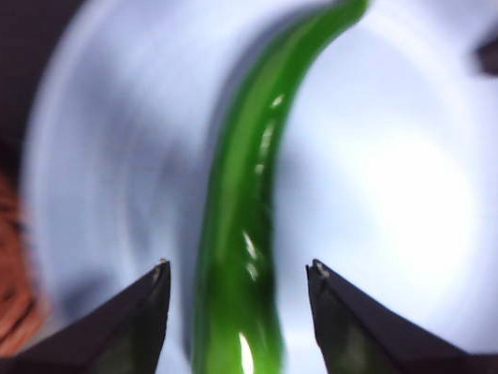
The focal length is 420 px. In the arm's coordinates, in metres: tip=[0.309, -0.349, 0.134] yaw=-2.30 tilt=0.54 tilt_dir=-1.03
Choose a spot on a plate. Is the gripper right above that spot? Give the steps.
Plate: pixel (405, 178)
Where the gripper would land: (220, 269)
Gap right in the picture ≈ 0.089 m
Gap up in the picture ≈ 0.042 m
Picture right, in the arm's axes = (cos(yaw), sin(yaw)) = (cos(-2.30), sin(-2.30)) = (-0.666, -0.746)
Picture up, in the arm's axes = (-sin(yaw), cos(yaw)) = (0.746, -0.666)
Move = gap right · picture right + gap up · picture up = 0.089 · (-0.666, -0.746) + 0.042 · (0.746, -0.666) = (-0.028, -0.094) m
Target = tip + move = (0.309, -0.349) + (-0.028, -0.094) = (0.281, -0.443) m
Distance to move = √((-0.028)² + (-0.094)²) = 0.098 m
Lined up (within 0.02 m)? 0.098 ≥ 0.02, so no
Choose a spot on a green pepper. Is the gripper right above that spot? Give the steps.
Green pepper: pixel (237, 340)
Where the gripper would land: (220, 269)
Gap right in the picture ≈ 0.008 m
Gap up in the picture ≈ -0.029 m
Picture right, in the arm's axes = (cos(yaw), sin(yaw)) = (cos(-2.30), sin(-2.30)) = (-0.666, -0.746)
Picture up, in the arm's axes = (-sin(yaw), cos(yaw)) = (0.746, -0.666)
Move = gap right · picture right + gap up · picture up = 0.008 · (-0.666, -0.746) + (-0.029) · (0.746, -0.666) = (-0.027, 0.013) m
Target = tip + move = (0.309, -0.349) + (-0.027, 0.013) = (0.282, -0.336) m
Distance to move = √((-0.027)² + 0.013²) = 0.030 m
Lined up (within 0.02 m)? 0.030 ≥ 0.02, so no
